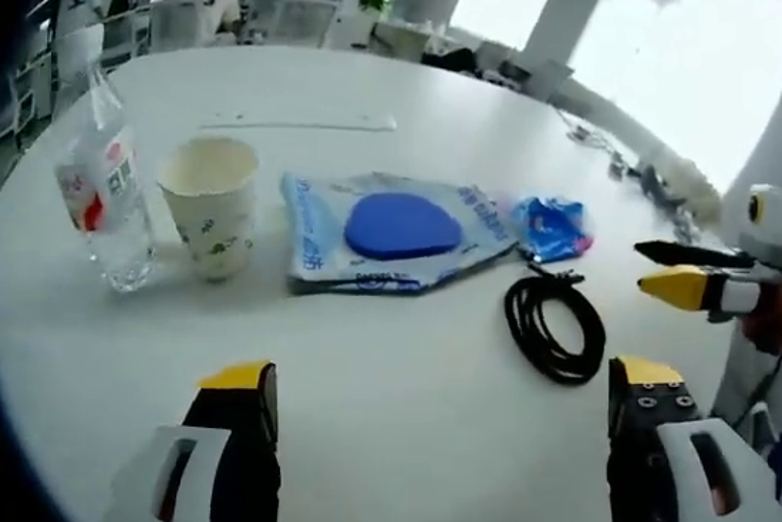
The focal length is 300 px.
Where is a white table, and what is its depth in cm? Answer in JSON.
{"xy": [418, 441], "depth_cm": 14.8}
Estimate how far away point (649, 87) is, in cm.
165.8
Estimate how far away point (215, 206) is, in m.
0.14
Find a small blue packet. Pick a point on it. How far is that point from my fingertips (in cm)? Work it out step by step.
Where the fingertips would meet: pixel (427, 353), depth ≈ 12.4 cm
Small blue packet: pixel (552, 226), depth ≈ 35.6 cm
Ahead = object depth − fingertip depth = 35.6 − 12.4 = 23.2 cm
Right of the fingertips ≈ 15.1 cm
Down from the fingertips ≈ -6.4 cm
Distance = √(ahead² + right² + down²) = √(23.2² + 15.1² + (-6.4)²) = 28.4 cm
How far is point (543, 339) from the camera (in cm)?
22.7
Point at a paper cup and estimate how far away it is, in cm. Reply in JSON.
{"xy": [213, 205], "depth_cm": 13.3}
